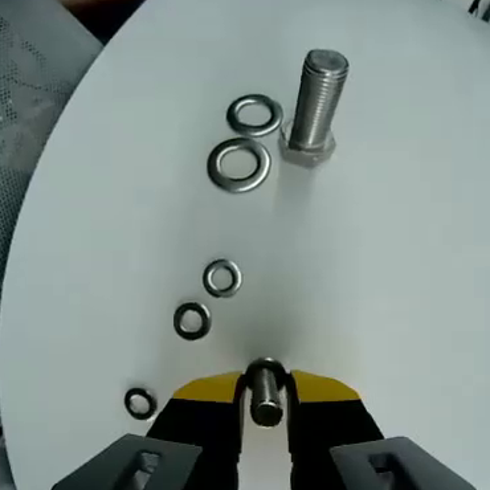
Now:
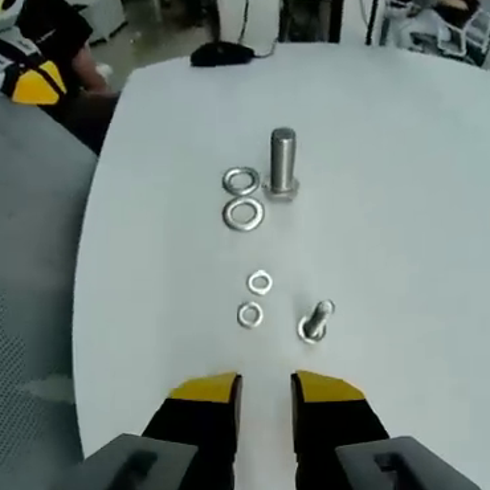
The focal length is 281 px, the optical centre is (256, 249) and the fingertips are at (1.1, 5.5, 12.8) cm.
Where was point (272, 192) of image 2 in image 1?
[289, 145]
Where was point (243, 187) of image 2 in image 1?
[253, 125]
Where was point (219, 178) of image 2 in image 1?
[227, 104]
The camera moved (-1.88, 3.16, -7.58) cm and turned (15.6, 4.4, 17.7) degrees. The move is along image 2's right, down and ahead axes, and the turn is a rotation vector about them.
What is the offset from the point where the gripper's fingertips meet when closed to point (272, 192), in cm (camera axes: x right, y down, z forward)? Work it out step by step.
Match in image 1: (289, 145)
Lens distortion: too large to triangulate
Depth by eye ≈ 24.5 cm
Right of the camera = (x − centre x) × depth ÷ focal length = (272 − 256) × 24.5 ÷ 281 = 1.4 cm
Down from the camera = (y − centre y) × depth ÷ focal length = (192 − 249) × 24.5 ÷ 281 = -5.0 cm
Offset = (right, down, depth) − fingertips = (1.4, -5.0, 24.5) − (1.1, 5.5, 12.8) = (0.3, -10.5, 11.7) cm
Between the fingers? no
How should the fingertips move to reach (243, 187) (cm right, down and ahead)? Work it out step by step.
Match in image 1: (253, 125)
Lens distortion: small
Corrected for the turn = (253, 125) rotated by (-15.6, -4.4, -17.7) degrees = (209, 216)
Shift in x = 209 − 243 = -34 px
Pixels from centre = 209 − 256 = -47 px
Depth = (focal length × move right − pixels from centre × move ahead) ÷ shift = (281 × (-1.88) − (-47) × (-7.58)) ÷ (-34) = (-528.28 − 356.26) ÷ (-34) = -884.54 ÷ (-34) = 26.0 cm
Right of the camera ≈ -1.3 cm
Down from the camera ≈ -5.9 cm
Offset = (right, down, depth) − fingertips = (-1.3, -5.9, 26.0) − (1.1, 5.5, 12.8) = (-2.4, -11.4, 13.2) cm
Between the fingers? no
